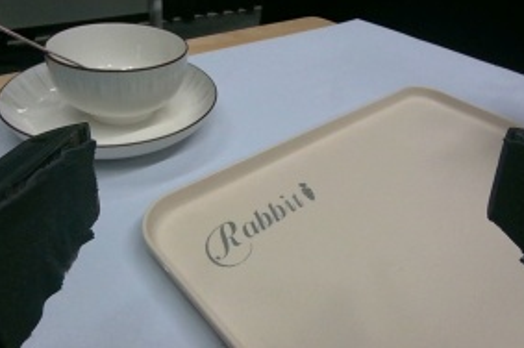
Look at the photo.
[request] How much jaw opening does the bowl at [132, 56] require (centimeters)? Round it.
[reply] 10
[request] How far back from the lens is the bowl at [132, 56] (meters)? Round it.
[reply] 0.38
